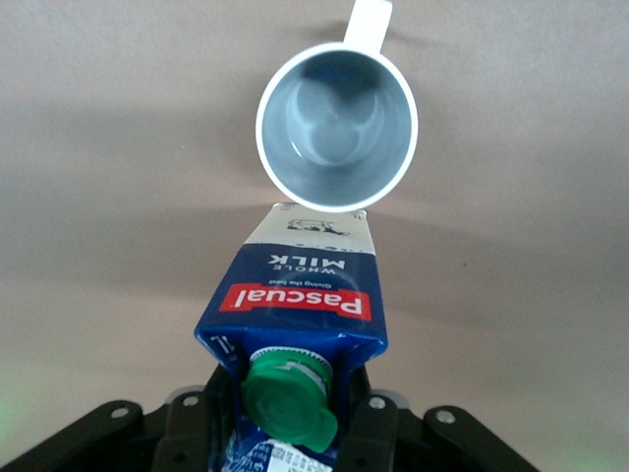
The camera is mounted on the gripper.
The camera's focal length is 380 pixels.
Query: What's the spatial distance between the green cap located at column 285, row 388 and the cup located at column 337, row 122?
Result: Looks like 205 millimeters.
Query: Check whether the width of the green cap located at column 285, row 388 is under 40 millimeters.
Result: Yep.
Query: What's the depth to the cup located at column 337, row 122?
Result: The cup located at column 337, row 122 sits about 277 millimeters away.
